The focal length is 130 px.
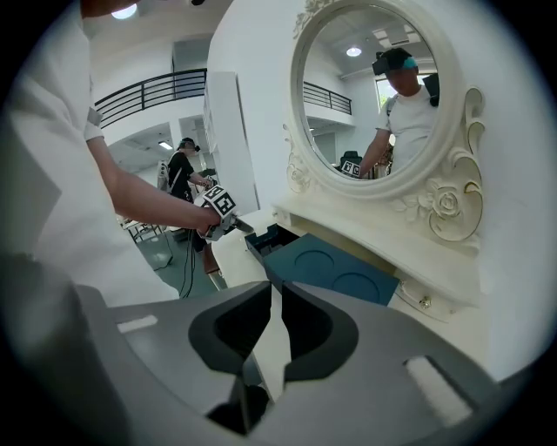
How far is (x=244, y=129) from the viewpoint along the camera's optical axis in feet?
3.313

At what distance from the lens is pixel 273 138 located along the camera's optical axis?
64.5 cm

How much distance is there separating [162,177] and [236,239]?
1.197 m

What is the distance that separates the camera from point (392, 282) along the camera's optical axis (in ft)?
0.589

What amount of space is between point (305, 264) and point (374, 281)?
137mm

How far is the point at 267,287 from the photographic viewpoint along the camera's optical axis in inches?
3.63

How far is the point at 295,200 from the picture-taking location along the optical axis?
0.568 metres

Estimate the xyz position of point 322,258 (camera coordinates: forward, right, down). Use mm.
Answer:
(273, 96, 83)

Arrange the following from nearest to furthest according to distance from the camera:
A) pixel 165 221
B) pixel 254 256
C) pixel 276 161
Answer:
pixel 165 221 < pixel 254 256 < pixel 276 161

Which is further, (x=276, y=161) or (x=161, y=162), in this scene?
(x=161, y=162)

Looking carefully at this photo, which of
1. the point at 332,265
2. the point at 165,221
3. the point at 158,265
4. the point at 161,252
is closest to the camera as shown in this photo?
the point at 332,265

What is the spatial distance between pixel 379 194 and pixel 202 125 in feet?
13.527

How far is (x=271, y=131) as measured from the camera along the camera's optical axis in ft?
2.124

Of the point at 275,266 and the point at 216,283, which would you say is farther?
the point at 216,283

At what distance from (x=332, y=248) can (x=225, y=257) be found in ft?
1.164

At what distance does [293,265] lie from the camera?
26.9 cm

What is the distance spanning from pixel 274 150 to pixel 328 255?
2.086 feet

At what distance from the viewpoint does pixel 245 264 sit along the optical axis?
0.395 m

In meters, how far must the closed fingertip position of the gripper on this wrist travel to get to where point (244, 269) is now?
0.301

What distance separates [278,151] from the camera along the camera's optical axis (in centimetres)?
65.1

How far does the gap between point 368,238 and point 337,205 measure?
18.0 centimetres

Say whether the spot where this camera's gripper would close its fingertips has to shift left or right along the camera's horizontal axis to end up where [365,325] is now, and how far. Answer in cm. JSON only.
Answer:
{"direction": "right", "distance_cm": 4.8}

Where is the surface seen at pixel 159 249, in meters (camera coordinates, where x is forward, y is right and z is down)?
(1.942, -2.217, 0.553)

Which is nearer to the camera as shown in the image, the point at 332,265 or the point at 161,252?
the point at 332,265

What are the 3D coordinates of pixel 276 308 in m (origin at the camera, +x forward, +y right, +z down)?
(0.253, -0.005, 0.192)

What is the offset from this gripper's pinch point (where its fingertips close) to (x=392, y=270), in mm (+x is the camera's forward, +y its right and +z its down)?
(117, 256, 57)

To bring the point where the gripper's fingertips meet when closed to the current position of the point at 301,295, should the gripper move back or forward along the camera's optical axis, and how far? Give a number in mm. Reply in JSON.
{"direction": "back", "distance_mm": 26}
